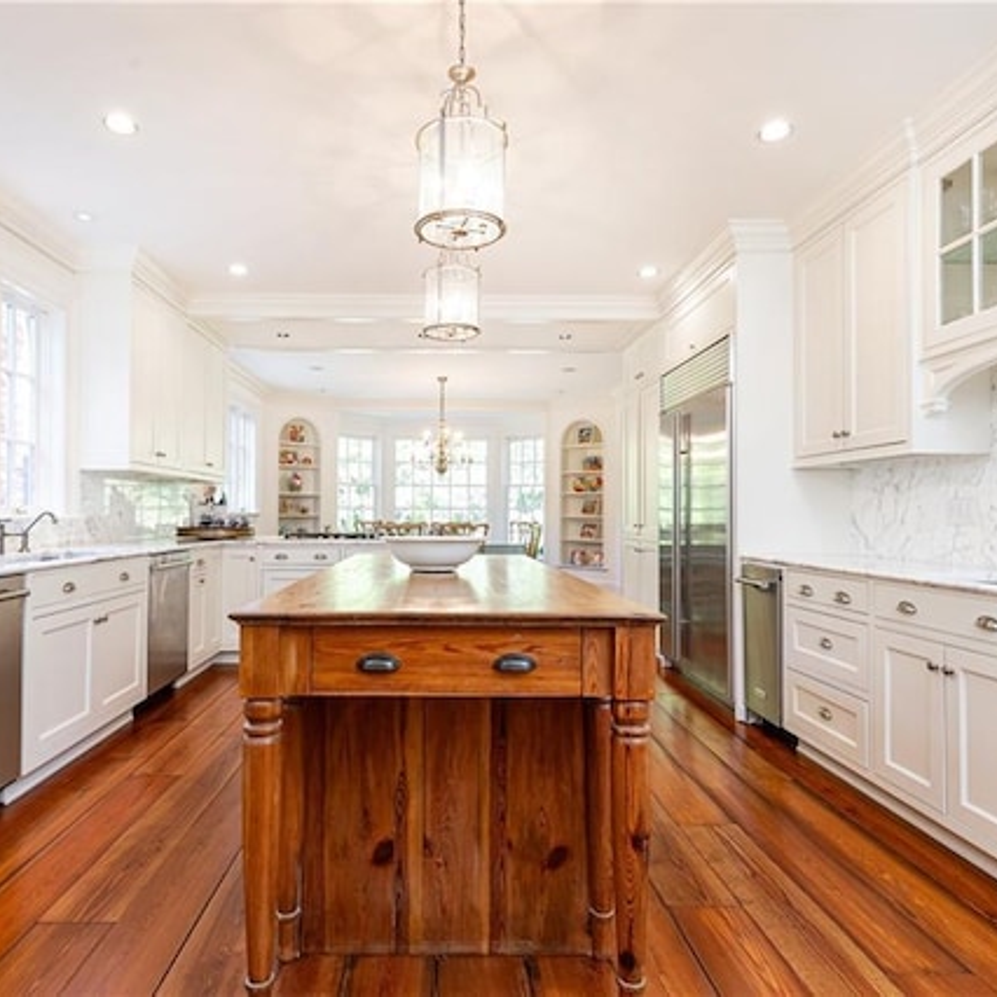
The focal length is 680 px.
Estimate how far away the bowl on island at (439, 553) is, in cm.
222.5
